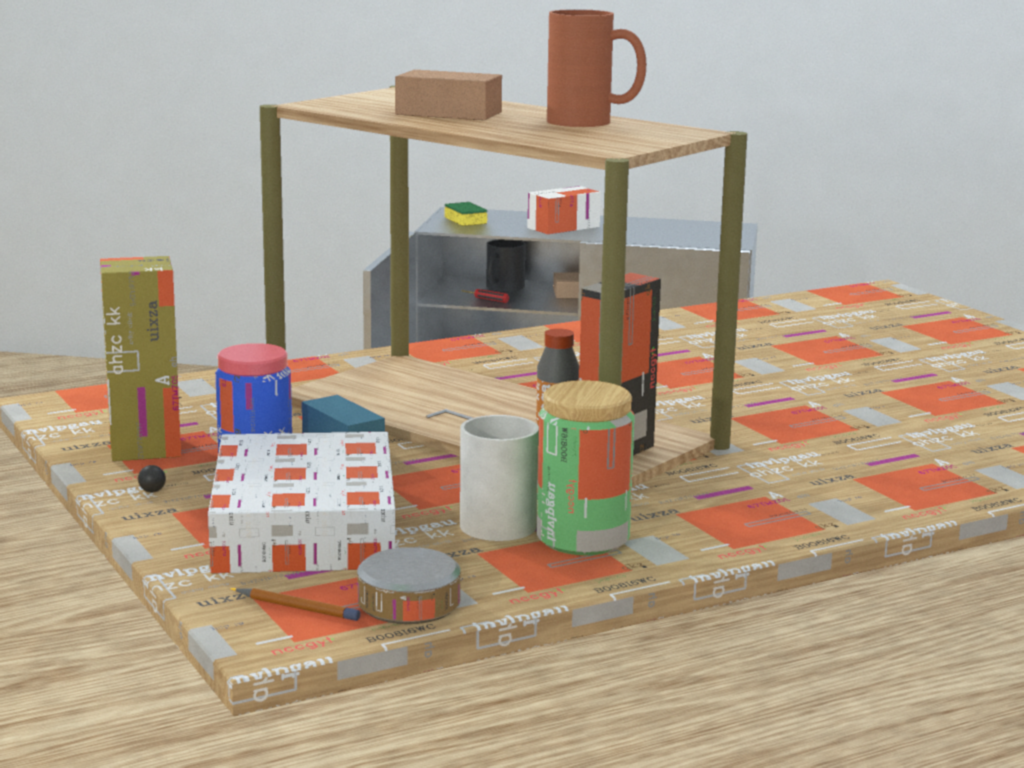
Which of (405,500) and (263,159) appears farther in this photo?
(263,159)

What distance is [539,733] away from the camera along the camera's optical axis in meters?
3.040

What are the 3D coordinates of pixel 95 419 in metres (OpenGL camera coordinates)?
(-0.449, -0.038, -1.910)

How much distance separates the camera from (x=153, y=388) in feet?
5.821

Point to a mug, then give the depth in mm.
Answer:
(586, 67), 1759 mm

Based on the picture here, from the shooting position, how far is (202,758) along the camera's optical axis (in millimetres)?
2941

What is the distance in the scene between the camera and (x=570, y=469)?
5.081 ft

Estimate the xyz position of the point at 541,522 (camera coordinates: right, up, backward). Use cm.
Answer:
(2.6, -12.4, -158.7)

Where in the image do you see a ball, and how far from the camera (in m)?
(151,478), 1.691 m

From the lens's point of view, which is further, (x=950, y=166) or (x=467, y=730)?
(x=950, y=166)

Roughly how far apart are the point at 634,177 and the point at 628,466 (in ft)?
10.403

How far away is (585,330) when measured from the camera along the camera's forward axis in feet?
5.695

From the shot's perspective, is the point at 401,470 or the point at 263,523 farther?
the point at 401,470

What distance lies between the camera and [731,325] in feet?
5.931

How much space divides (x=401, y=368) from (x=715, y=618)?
159.3cm

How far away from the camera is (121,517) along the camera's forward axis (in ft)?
5.397

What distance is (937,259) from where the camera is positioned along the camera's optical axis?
15.075 ft

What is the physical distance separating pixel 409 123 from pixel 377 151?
119.07 inches

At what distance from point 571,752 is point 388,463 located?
1.469 m
